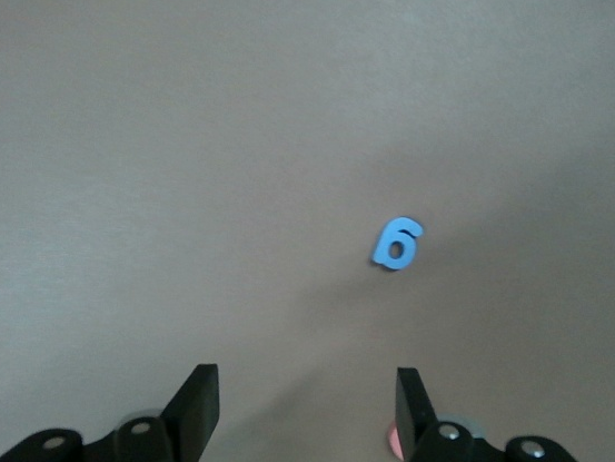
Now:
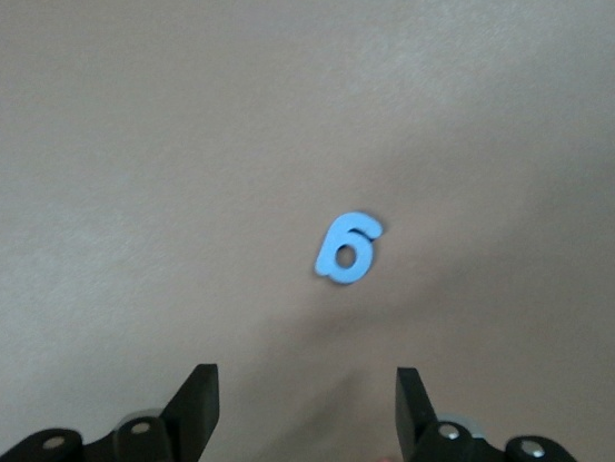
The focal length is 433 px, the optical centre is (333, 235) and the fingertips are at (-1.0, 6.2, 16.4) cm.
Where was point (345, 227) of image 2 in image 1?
[397, 228]
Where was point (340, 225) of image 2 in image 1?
[393, 226]
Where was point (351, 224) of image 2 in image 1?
[402, 225]
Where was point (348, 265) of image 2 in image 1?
[397, 256]
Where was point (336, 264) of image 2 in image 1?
[389, 255]
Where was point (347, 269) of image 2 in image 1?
[396, 259]
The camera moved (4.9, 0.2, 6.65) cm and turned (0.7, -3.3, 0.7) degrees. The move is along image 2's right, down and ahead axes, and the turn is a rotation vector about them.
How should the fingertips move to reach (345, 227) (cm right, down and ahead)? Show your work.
Same point in image 1: (397, 228)
Lens distortion: small
Without the rotation = (397, 228) rotated by (-0.7, 3.3, -0.7) degrees = (423, 232)
Disparity in x = 423 - 345 = 78 px
Pixels from centre = 423 - 333 = 90 px
Depth = (focal length * move right - pixels from centre * move ahead) / disparity = (433 * 4.9 - 90 * 6.65) / 78 = (2121.7 - 598.5) / 78 = 1523.2 / 78 = 19.5 cm
Right of the camera = (x - centre x) * depth / focal length = (345 - 333) * 19.5 / 433 = 0.5 cm
Down from the camera = (y - centre y) * depth / focal length = (227 - 235) * 19.5 / 433 = -0.4 cm
From the fingertips = (right, down, depth) - fingertips = (0.5, -0.4, 19.5) - (-1.0, 6.2, 16.4) = (1.5, -6.6, 3.1) cm
Would closing now pinch that exact spot? no
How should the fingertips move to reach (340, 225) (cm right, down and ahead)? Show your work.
Same point in image 1: (393, 226)
Lens distortion: small
Without the rotation = (393, 226) rotated by (-0.7, 3.3, -0.7) degrees = (419, 230)
Disparity in x = 419 - 340 = 79 px
Pixels from centre = 419 - 333 = 86 px
Depth = (focal length * move right - pixels from centre * move ahead) / disparity = (433 * 4.9 - 86 * 6.65) / 79 = (2121.7 - 571.9) / 79 = 1549.8 / 79 = 19.6 cm
Right of the camera = (x - centre x) * depth / focal length = (340 - 333) * 19.6 / 433 = 0.3 cm
Down from the camera = (y - centre y) * depth / focal length = (225 - 235) * 19.6 / 433 = -0.5 cm
From the fingertips = (right, down, depth) - fingertips = (0.3, -0.5, 19.6) - (-1.0, 6.2, 16.4) = (1.3, -6.7, 3.2) cm
Would closing now pinch that exact spot? no
